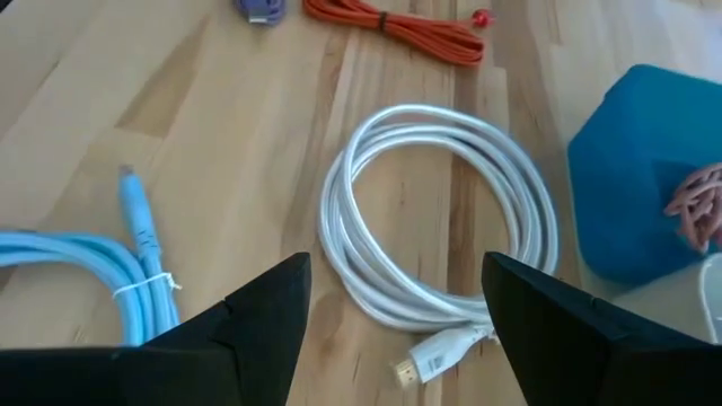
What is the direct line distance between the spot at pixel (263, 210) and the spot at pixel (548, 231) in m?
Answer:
My estimate is 0.171m.
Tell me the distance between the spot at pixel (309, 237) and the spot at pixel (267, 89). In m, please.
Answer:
Roughly 0.112m in a straight line.
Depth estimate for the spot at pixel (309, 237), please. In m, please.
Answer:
About 0.210m from the camera.
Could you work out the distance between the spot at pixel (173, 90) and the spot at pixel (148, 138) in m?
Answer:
Around 0.039m, point to point.
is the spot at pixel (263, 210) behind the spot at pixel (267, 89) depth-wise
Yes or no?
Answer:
No
